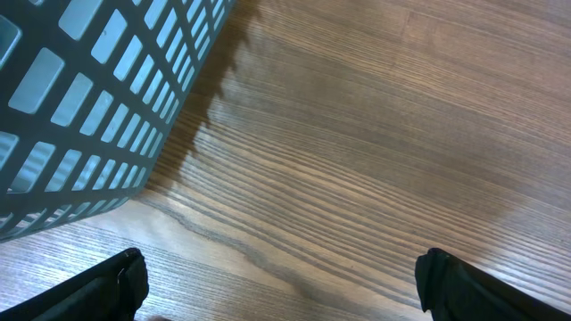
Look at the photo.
**gripper has to go left to reach the grey basket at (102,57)? Answer in JSON.**
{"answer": true}

**Forward gap along the tool axis between gripper tips and the grey basket, in cm? Answer in JSON.**
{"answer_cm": 8.6}

